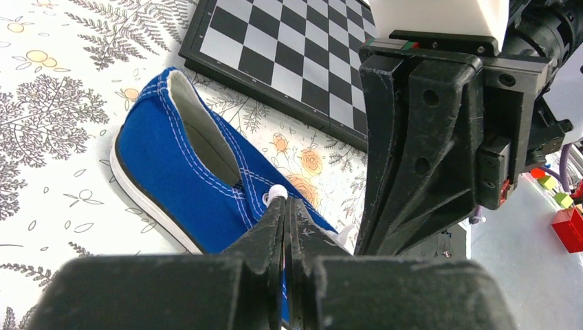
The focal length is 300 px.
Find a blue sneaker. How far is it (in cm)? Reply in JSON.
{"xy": [193, 173], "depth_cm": 16.8}
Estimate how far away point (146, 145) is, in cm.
16.7
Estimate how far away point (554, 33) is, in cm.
14.5
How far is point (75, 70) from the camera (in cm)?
21.1
